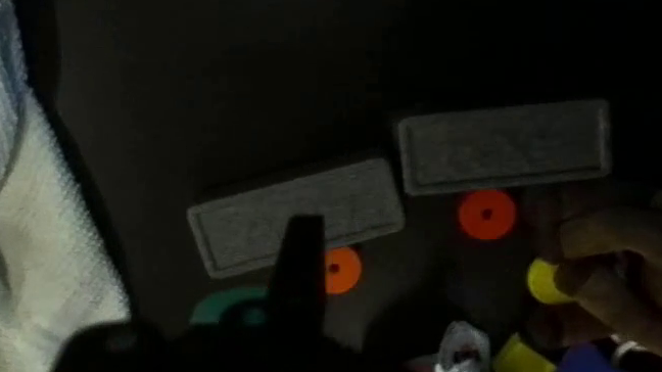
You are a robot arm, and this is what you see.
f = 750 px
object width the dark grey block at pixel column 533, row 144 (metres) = 0.047
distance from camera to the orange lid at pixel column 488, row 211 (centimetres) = 47.5
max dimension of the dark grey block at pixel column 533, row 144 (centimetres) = 12.2
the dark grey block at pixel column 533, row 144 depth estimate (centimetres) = 44.3
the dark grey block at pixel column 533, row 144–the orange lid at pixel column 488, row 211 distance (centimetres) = 5.8
